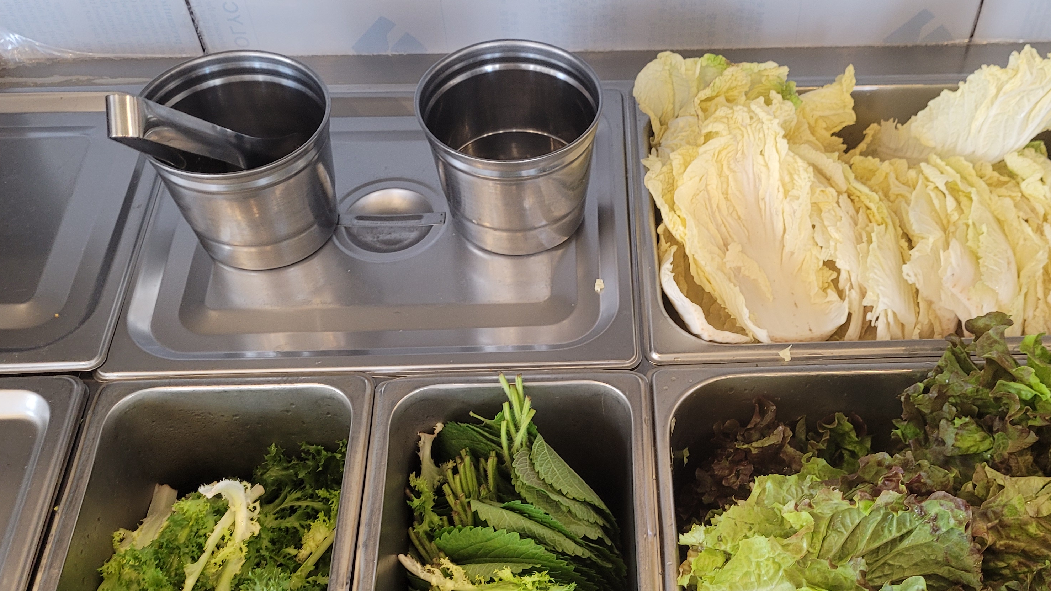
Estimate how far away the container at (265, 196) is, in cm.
69.7
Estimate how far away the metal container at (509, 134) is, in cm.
70.5
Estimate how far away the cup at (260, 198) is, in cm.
69.7
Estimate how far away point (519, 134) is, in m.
0.662
